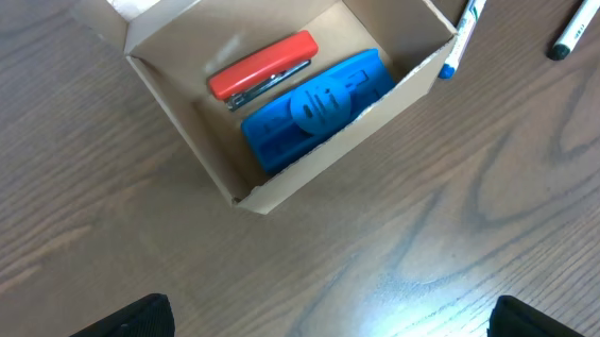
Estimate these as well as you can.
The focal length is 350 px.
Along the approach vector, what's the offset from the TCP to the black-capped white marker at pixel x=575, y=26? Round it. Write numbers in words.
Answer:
Twenty-eight centimetres
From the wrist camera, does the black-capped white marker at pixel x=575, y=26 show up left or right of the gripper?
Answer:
Right
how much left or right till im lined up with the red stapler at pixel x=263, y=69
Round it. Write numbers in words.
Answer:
Six centimetres to the left
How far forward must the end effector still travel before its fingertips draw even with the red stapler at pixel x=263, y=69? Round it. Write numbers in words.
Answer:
Twenty-five centimetres
